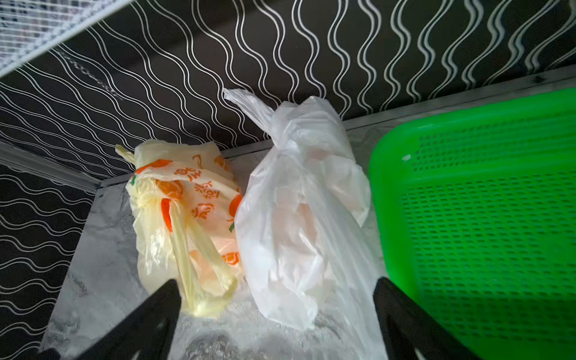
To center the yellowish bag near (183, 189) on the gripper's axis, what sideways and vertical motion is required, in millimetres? Move the gripper 123 millimetres left and 39 millimetres down.
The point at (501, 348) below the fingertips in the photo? Yes.
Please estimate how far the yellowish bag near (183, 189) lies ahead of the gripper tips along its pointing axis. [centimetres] About 15.6 centimetres along the axis.
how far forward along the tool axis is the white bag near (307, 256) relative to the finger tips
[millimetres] 87 millimetres forward.
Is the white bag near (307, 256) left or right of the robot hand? Right, no doubt.
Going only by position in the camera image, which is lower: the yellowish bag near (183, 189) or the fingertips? In the camera image, the fingertips appear lower than the yellowish bag near (183, 189).
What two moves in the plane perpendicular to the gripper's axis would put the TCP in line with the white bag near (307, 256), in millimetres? The alignment correction needed for the white bag near (307, 256) in the gripper's own frame is 27 millimetres right and 72 millimetres down.
